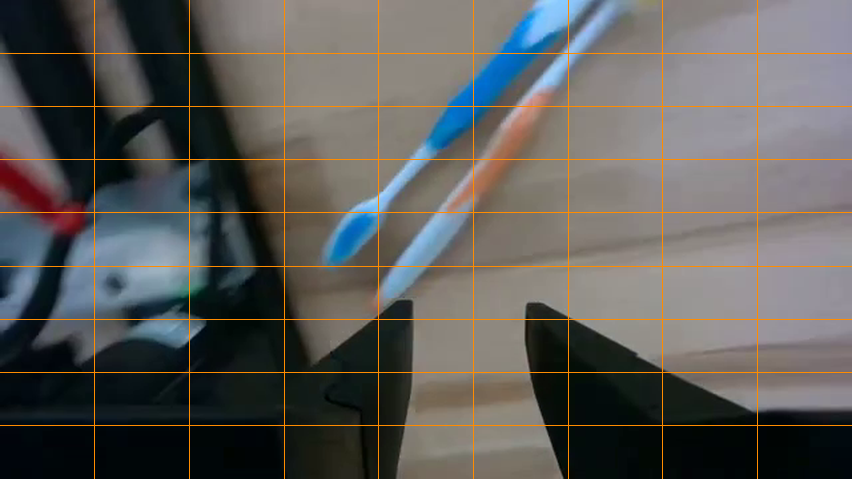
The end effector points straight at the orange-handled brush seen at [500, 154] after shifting 17 mm to the right and 31 mm up.
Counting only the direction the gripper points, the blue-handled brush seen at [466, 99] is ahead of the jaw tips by 72 mm.
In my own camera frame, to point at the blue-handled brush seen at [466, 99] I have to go up.
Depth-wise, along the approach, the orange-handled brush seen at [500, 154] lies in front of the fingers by 75 mm.
